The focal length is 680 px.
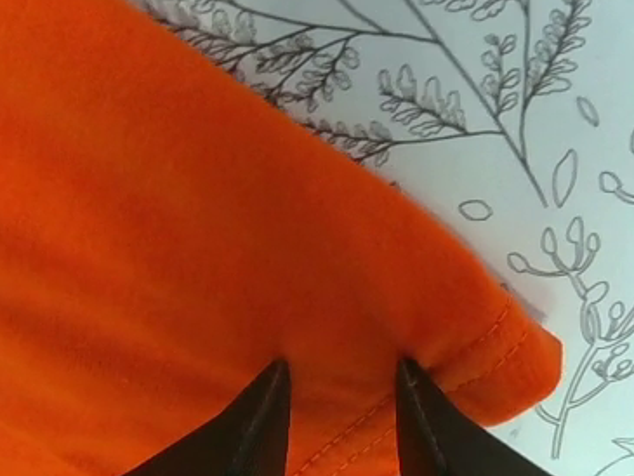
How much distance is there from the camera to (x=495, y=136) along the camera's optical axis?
12.0 cm

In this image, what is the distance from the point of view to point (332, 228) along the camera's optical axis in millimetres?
127

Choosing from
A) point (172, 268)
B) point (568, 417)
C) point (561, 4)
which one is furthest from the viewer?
point (568, 417)

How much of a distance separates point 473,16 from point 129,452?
0.118 m

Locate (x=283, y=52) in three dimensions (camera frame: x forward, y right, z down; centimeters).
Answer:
(11.3, -0.5, -3.0)

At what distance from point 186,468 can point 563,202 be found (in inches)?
3.31

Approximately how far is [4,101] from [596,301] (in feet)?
0.390

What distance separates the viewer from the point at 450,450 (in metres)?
0.089

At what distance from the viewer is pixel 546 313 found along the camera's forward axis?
143 millimetres

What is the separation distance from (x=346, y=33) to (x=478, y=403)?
0.084m

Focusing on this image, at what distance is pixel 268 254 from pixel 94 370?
46 millimetres

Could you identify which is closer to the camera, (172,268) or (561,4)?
(561,4)

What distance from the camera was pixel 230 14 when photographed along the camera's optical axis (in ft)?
0.359

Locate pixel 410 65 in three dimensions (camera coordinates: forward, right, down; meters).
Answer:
(0.114, 0.016, -0.028)

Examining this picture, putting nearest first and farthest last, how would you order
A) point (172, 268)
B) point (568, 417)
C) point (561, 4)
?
point (561, 4) < point (172, 268) < point (568, 417)

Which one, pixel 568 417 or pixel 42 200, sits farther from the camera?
pixel 568 417

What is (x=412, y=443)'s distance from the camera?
108mm

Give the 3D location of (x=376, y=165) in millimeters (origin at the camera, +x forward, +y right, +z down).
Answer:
(124, 11, -13)

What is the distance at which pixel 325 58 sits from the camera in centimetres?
11.3

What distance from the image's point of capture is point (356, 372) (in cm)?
14.4

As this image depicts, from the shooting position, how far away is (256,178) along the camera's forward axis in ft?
0.403

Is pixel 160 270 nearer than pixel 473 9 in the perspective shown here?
No

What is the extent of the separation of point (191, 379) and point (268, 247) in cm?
3.7
